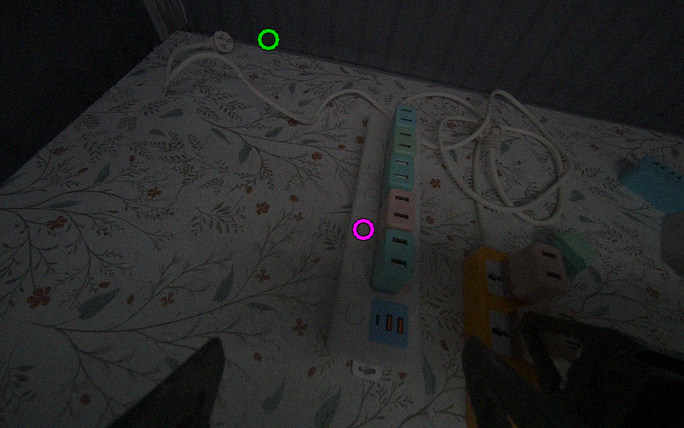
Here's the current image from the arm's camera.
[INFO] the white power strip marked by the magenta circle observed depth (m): 0.254
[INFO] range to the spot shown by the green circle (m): 0.499
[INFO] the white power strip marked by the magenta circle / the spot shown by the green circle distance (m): 0.465
